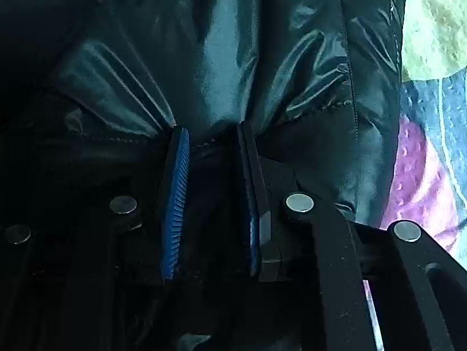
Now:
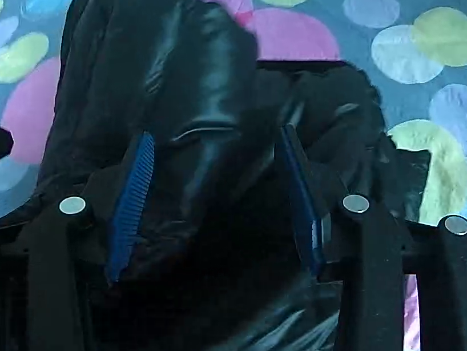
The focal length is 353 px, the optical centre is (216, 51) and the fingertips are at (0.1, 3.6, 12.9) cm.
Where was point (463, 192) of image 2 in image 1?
out of view
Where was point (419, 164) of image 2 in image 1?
out of view
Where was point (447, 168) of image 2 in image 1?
[444, 4]
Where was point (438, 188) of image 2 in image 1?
[434, 29]
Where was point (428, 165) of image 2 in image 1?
out of view
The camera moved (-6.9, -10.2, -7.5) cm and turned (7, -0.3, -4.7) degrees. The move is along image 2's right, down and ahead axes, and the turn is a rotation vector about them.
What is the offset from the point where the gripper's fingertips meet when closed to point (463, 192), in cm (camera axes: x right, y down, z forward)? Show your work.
Match in image 1: out of view, so can't triangulate
Depth ≈ 23.0 cm
Right of the camera ≈ 21.2 cm
Down from the camera ≈ 12.1 cm
Offset = (right, down, depth) − fingertips = (21.2, 12.1, 23.0) − (0.1, 3.6, 12.9) = (21.1, 8.5, 10.1) cm
Between the fingers? no
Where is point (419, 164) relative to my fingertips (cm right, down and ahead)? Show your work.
Match in image 1: out of view, so can't triangulate
Depth ≈ 23.2 cm
Right of the camera ≈ 15.9 cm
Down from the camera ≈ 8.8 cm
Offset = (right, down, depth) − fingertips = (15.9, 8.8, 23.2) − (0.1, 3.6, 12.9) = (15.8, 5.2, 10.3) cm
Between the fingers? no
